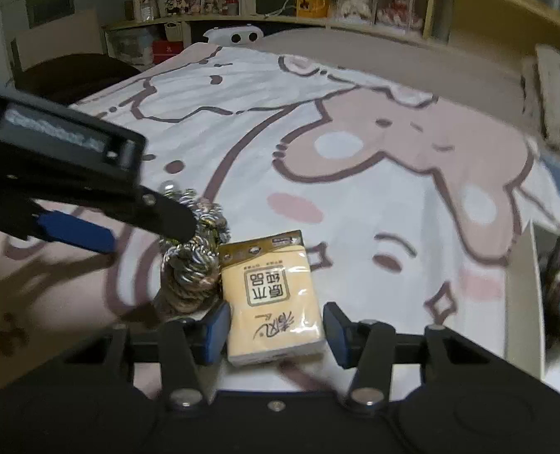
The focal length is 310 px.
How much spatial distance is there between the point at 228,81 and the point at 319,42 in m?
0.42

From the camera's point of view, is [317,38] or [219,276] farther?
[317,38]

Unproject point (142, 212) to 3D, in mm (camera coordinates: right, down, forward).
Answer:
(-55, -6, 116)

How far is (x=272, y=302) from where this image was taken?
13.8 centimetres

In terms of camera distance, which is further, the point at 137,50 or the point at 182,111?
the point at 137,50

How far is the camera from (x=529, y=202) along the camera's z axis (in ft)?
0.86

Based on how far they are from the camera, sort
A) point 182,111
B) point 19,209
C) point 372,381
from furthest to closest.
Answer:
1. point 182,111
2. point 19,209
3. point 372,381

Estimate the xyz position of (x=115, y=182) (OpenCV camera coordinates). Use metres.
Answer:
(-0.054, -0.015, 0.092)

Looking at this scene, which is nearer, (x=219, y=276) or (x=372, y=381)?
(x=372, y=381)

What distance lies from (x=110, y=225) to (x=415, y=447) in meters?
0.25

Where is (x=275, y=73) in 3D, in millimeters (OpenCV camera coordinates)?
(-7, -262, 483)

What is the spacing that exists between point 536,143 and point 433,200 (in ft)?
1.09

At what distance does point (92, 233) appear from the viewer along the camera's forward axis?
0.604 ft

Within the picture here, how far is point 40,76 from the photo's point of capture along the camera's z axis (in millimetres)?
781

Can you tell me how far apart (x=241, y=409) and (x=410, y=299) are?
171 mm

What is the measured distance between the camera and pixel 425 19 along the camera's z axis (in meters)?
0.74

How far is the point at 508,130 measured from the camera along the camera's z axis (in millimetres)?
381

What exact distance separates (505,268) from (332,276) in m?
0.15

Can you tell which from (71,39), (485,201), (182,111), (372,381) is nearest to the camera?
(372,381)

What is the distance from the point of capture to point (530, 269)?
16.0cm

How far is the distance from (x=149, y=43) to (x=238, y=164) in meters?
1.53

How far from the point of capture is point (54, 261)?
0.636ft

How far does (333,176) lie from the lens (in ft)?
0.94
